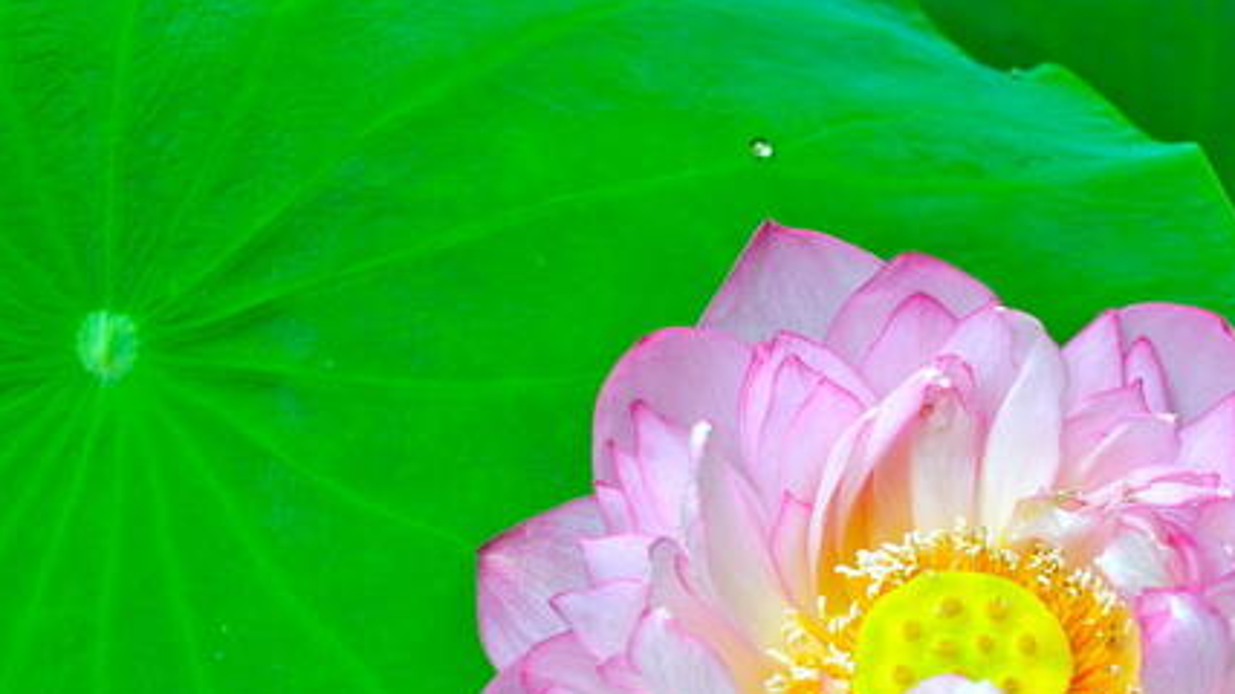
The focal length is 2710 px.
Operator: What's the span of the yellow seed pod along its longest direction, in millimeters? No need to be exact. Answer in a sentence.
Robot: Judging from the image, the yellow seed pod is about 33 mm long.
